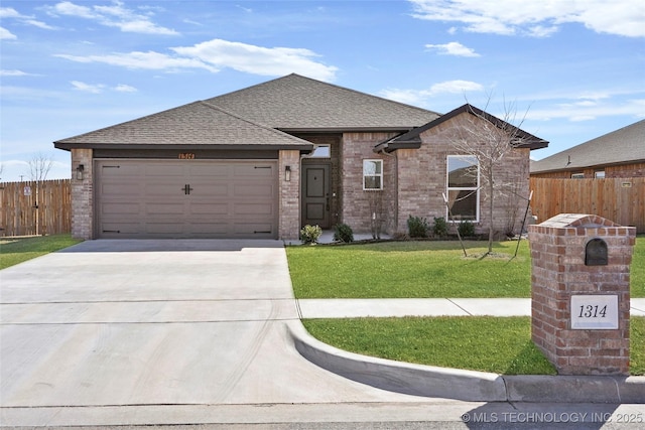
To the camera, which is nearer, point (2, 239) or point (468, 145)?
point (468, 145)

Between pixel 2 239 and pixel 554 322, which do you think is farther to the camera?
pixel 2 239

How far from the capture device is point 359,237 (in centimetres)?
1778

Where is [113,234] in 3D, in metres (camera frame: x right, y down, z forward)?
(-6.06, 0.55, 16.69)

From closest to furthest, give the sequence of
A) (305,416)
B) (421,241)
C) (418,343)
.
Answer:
(305,416)
(418,343)
(421,241)

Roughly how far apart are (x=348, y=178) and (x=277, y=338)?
42.1 ft

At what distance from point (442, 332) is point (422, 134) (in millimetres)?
11403

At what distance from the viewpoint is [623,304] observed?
525 cm

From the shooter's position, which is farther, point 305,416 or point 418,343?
point 418,343

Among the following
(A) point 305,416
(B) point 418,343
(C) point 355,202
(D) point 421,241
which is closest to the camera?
(A) point 305,416

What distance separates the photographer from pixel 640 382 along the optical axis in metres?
5.01

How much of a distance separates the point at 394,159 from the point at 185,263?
828 centimetres

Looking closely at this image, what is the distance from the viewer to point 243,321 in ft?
23.3

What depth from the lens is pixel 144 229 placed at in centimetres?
1666

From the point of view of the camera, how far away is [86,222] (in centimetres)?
1639

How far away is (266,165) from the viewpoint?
54.7 ft

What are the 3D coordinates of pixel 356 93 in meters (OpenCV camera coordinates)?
(1.32, -4.76, 22.48)

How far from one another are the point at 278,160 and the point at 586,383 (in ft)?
40.8

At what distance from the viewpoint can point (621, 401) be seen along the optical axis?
4945 millimetres

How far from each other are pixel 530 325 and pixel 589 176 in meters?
21.8

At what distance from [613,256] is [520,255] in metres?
7.71

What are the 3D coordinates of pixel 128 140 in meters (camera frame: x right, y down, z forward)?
(-5.51, -2.12, 16.34)

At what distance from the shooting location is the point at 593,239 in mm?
5199
